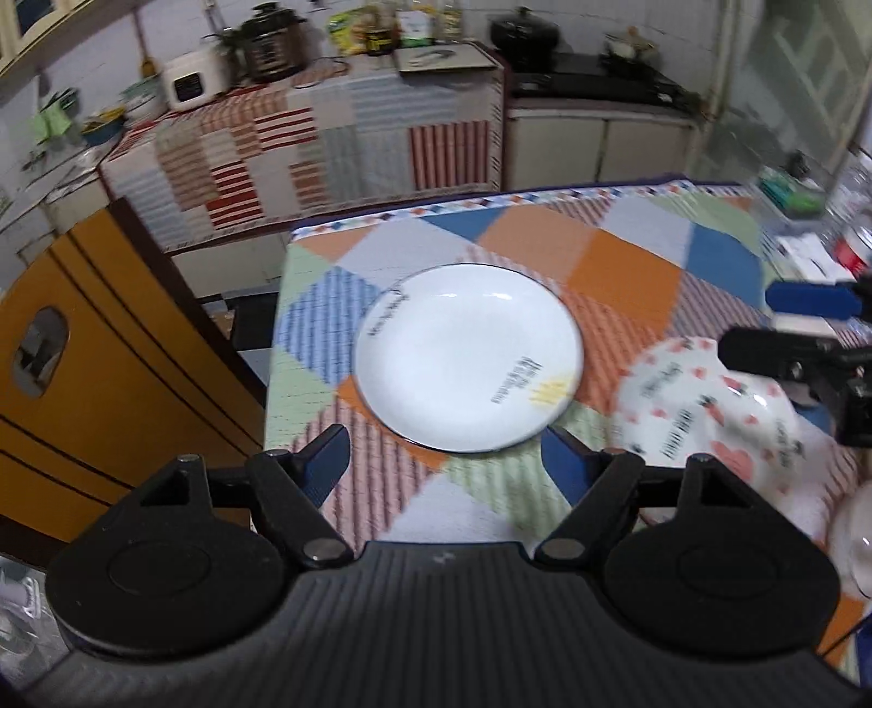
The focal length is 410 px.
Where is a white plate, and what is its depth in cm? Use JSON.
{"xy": [467, 358], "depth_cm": 37.4}
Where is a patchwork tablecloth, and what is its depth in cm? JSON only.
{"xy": [627, 257], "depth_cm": 45.5}
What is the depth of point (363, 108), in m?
1.02
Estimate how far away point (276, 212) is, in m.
1.23
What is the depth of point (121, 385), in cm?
34.5
